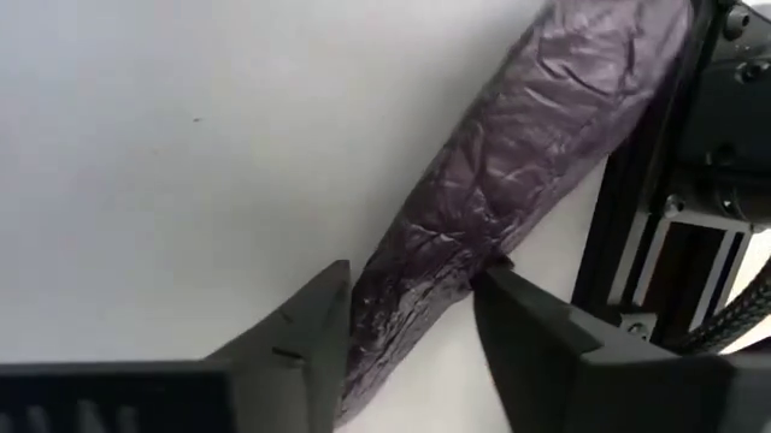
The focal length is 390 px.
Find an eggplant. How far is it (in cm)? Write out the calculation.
Position in the image: (506, 181)
Opposite edges: (438, 153), (532, 228)
Apparent size = sqrt((532 - 438)^2 + (228 - 153)^2) = 120 px
True size ≈ 2.8 cm
Distance = focal length * true size / apparent size = 390 * 2.8 / 120 = 9.1 cm
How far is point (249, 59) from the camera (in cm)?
8.9
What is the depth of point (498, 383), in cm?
8.9
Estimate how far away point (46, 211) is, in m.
0.09
